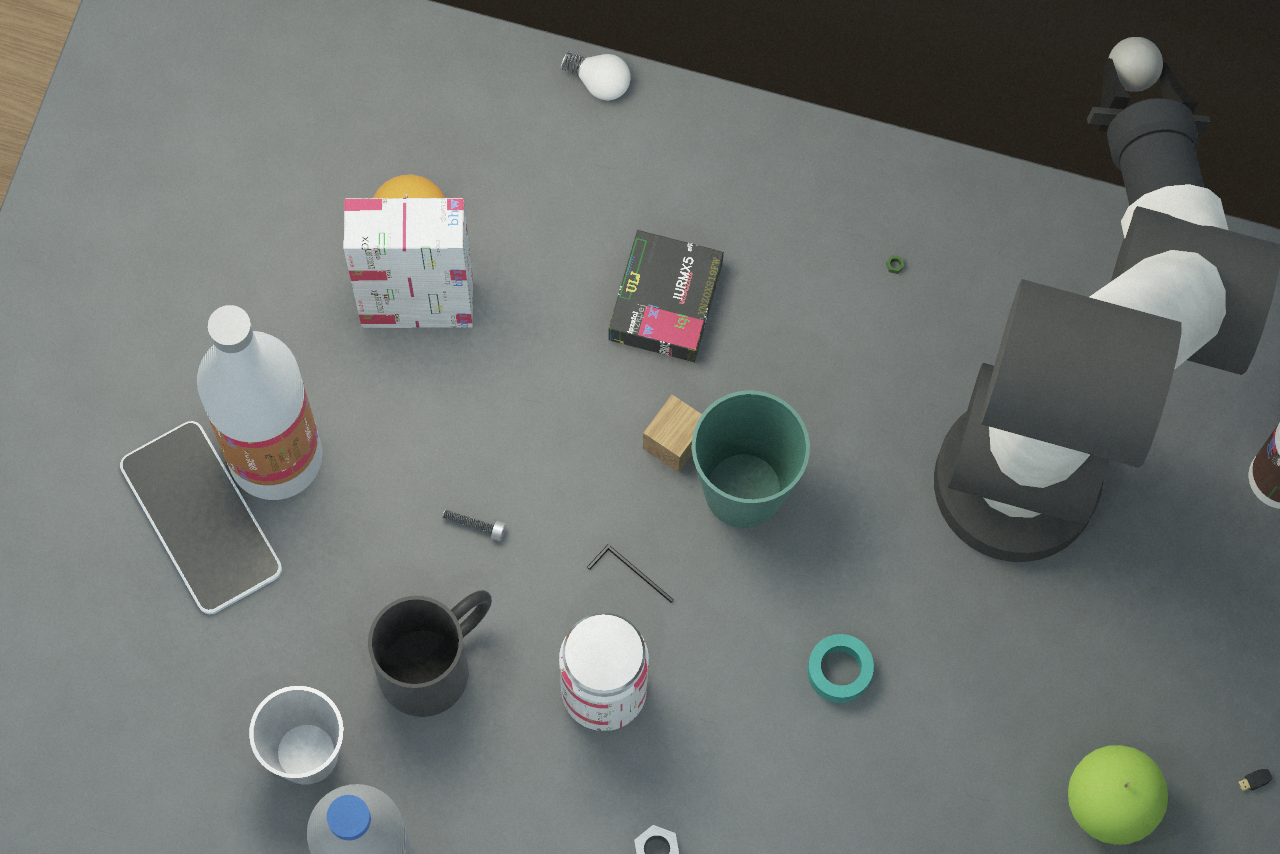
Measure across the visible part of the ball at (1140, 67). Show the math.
Physical span ≈ 4.2 cm
Endpoints: (1126, 38), (1150, 86)
Apparent span = √((1150 - 1126)² + (86 - 38)²) = 54 px
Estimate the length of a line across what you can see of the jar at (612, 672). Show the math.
Physical span ≈ 6.4 cm
Endpoints: (560, 672), (647, 672)
Apparent span = 647 - 560 = 87 px
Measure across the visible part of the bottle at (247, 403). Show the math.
Physical span ≈ 7.3 cm
Endpoints: (208, 417), (303, 385)
Apparent span = √((303 - 208)² + (417 - 385)²) = 100 px
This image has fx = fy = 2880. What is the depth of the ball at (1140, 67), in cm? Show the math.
Depth = focal length · physical span / apparent span = 2880 · 4.2 / 54 = 224.0 cm
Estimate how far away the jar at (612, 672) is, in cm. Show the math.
Depth = focal length · physical span / apparent span = 2880 · 6.4 / 87 = 211.9 cm
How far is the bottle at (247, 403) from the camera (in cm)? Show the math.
Depth = focal length · physical span / apparent span = 2880 · 7.3 / 100 = 210.2 cm
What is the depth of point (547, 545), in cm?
229.6
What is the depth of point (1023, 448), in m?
2.049
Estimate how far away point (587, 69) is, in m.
2.393
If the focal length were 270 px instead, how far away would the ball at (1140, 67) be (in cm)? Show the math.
Depth = focal length · physical span / apparent span = 270 · 4.2 / 54 = 21.0 cm
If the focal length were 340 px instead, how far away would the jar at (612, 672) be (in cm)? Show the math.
Depth = focal length · physical span / apparent span = 340 · 6.4 / 87 = 25.0 cm
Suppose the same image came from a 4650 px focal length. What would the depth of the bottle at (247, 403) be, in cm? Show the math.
Depth = focal length · physical span / apparent span = 4650 · 7.3 / 100 = 339.4 cm
